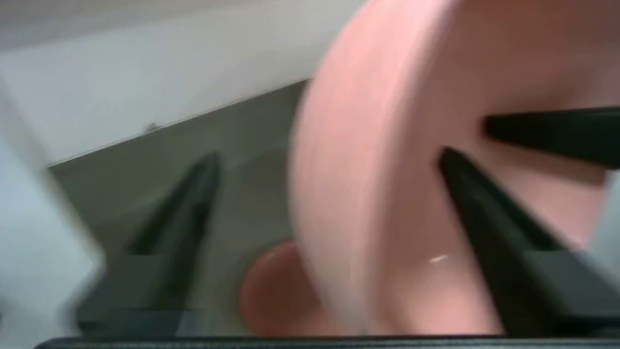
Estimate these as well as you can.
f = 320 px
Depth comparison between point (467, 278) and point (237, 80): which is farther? Point (467, 278).
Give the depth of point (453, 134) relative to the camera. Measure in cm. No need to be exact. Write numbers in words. Sixteen centimetres.
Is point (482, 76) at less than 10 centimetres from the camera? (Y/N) N.
